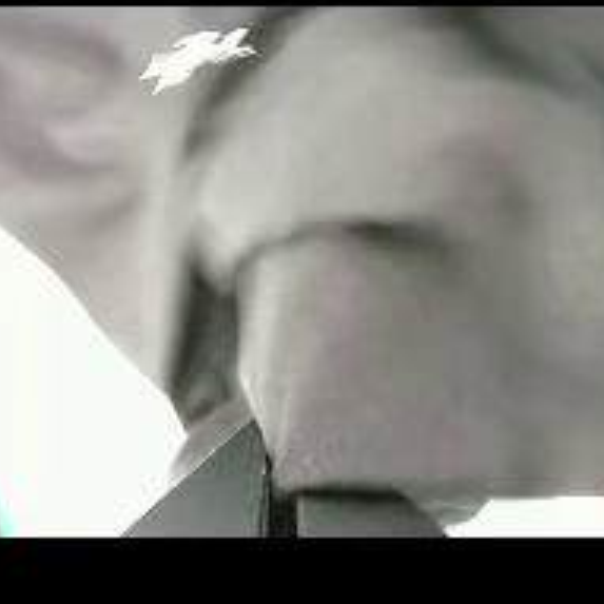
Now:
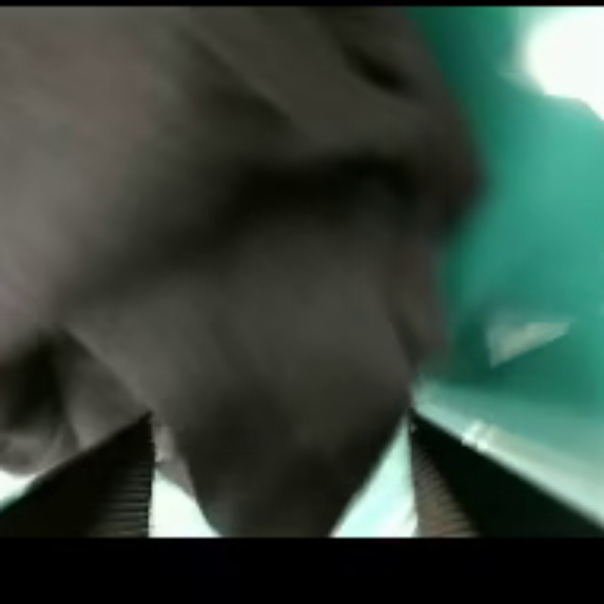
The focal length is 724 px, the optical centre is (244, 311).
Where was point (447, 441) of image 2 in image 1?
on the gripper
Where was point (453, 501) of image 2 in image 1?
on the gripper
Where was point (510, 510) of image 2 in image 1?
on the gripper
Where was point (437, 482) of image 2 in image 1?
on the gripper
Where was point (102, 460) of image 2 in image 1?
on the gripper
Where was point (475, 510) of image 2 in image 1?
on the gripper
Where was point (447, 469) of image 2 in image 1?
on the gripper
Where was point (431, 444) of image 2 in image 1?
on the gripper
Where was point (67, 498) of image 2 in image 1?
on the gripper
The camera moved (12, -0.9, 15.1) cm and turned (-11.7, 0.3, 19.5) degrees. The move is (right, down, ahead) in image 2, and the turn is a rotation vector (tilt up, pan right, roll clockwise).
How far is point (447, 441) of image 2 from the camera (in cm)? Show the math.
In image 1: it moves with the camera, so can't triangulate
Depth by eye ~ 14.0 cm
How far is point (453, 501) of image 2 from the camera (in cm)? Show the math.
In image 1: it moves with the camera, so can't triangulate
Depth by eye ~ 12.4 cm
